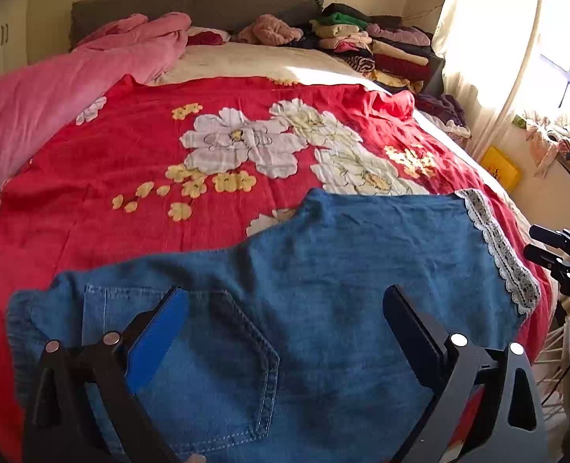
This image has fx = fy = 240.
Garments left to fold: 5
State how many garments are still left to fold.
5 garments
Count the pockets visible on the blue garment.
One pocket
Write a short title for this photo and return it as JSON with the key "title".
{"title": "Denim Garment on a Floral Bed"}
Find the distance between the red flowered bedspread at <127, 169> and the camera. (in cm) Format: JSON
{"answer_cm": 23.0}
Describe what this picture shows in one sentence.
A blue denim garment with a lace-trimmed edge lies on a bed with a red floral cover, with piles of folded clothes behind it and dark gripper fingers in front.
Please identify which of the stitched back pocket at <221, 368> and point <289, 295> is nearest the camera. Format: JSON
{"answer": "stitched back pocket at <221, 368>"}
The blue denim pants at <323, 286> — depth (cm)? Format: JSON
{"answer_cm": 17.1}
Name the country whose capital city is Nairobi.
Kenya
